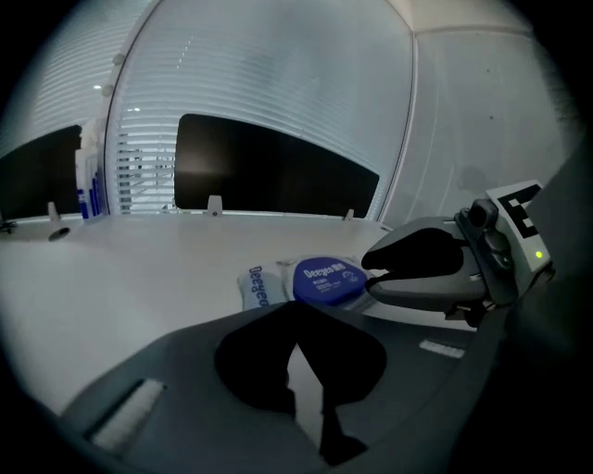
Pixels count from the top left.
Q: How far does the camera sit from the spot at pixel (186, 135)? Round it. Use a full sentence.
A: The spot at pixel (186, 135) is at a depth of 23 centimetres.
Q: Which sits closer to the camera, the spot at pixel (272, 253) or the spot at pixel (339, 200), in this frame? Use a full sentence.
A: Between the spot at pixel (272, 253) and the spot at pixel (339, 200), the lens is nearest to the spot at pixel (272, 253).
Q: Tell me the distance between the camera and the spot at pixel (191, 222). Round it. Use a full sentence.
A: From where the picture was taken, the spot at pixel (191, 222) is about 29 centimetres away.
